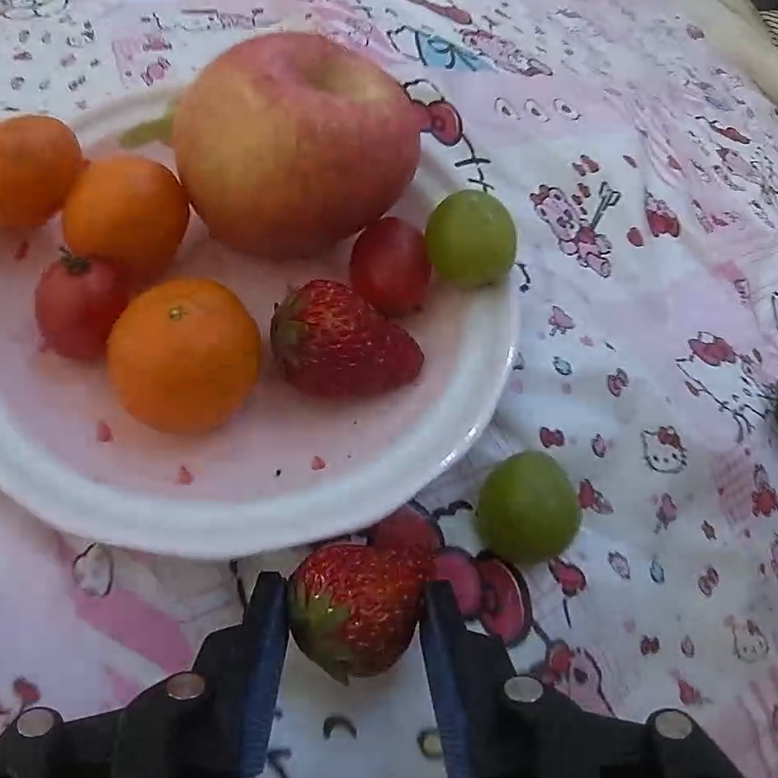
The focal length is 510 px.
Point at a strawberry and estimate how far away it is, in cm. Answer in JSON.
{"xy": [332, 345], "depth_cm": 13.7}
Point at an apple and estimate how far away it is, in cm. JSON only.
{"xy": [296, 144], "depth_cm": 11.7}
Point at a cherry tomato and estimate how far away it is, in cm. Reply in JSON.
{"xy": [388, 263], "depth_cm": 15.6}
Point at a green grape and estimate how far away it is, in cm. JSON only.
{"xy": [470, 229], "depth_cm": 14.6}
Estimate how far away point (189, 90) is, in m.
0.12
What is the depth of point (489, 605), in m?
0.14
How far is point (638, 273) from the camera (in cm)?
20.1
